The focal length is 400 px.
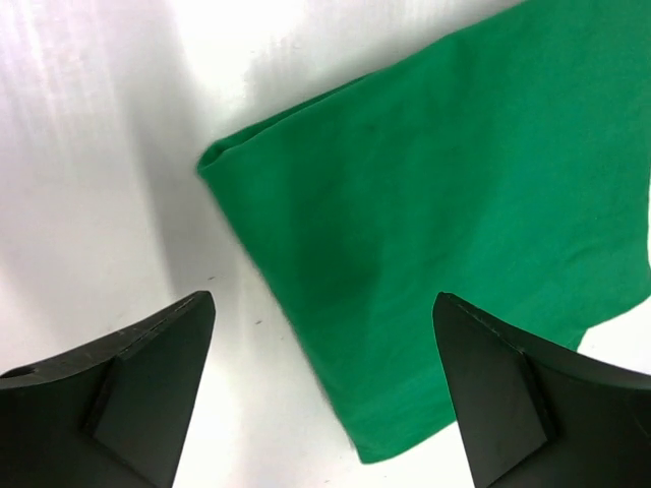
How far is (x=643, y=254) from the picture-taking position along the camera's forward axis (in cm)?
25.3

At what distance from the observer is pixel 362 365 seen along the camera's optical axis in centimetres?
23.0

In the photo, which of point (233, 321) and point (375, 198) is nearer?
point (375, 198)

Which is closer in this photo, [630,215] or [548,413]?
[548,413]

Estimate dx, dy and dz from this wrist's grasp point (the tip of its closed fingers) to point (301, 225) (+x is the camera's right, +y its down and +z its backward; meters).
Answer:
(-0.009, -0.028, -0.027)

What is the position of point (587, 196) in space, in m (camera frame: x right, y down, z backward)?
(0.143, -0.025, -0.214)

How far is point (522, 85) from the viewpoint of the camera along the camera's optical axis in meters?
0.170

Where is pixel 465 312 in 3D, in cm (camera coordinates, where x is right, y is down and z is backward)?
(4.1, 2.0, -11.5)

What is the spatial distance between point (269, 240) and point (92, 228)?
0.250 ft

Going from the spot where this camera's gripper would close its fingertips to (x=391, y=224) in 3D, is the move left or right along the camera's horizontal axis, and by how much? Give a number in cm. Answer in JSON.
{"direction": "right", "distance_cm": 3.2}

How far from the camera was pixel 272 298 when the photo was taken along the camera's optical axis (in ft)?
0.716

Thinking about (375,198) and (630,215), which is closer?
(375,198)

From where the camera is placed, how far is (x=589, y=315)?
0.268 metres

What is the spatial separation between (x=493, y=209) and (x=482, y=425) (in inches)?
4.84

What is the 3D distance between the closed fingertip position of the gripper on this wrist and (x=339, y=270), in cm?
4.6

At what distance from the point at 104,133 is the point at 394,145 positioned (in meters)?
0.117

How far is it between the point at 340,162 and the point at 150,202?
0.084 metres

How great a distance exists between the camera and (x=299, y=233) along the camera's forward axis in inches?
7.02

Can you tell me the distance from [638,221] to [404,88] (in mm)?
181

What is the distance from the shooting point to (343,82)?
17.5 centimetres

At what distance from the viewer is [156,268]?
0.189 m

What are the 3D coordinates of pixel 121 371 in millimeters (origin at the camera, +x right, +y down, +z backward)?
(-42, 27, -83)

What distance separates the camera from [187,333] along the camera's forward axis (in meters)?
0.121

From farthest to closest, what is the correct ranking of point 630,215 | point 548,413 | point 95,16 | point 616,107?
point 630,215
point 616,107
point 95,16
point 548,413

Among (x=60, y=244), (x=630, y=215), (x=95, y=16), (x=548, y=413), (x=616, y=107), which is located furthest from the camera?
(x=630, y=215)

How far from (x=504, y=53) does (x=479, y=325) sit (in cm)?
12.0

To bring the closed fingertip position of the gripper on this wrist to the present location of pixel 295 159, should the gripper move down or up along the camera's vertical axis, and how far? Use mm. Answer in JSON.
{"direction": "up", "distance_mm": 54}
